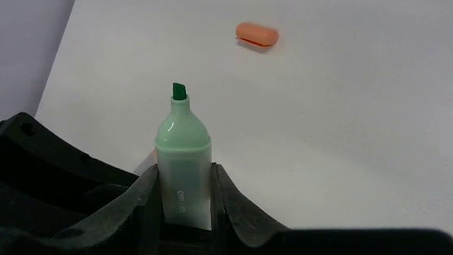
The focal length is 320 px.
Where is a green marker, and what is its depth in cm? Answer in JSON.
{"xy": [183, 140], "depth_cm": 12.6}
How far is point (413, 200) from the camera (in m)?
0.228
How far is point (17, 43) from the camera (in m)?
0.589
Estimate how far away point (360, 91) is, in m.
0.262
